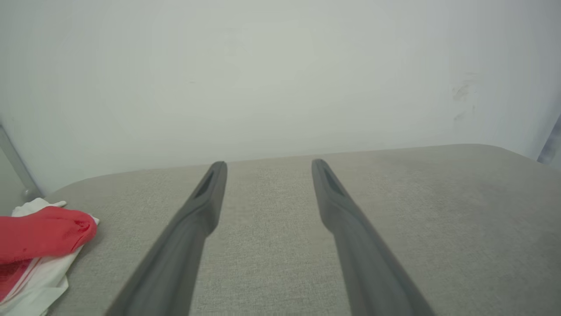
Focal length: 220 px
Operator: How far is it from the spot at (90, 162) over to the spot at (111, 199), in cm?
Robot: About 37.8 cm.
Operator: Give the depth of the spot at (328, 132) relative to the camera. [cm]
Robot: About 68.5 cm.
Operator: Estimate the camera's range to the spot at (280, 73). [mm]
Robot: About 593 mm.
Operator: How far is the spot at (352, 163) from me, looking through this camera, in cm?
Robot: About 45.2 cm.
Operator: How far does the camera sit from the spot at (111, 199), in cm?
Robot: About 36.8 cm.
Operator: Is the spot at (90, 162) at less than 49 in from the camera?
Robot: Yes.
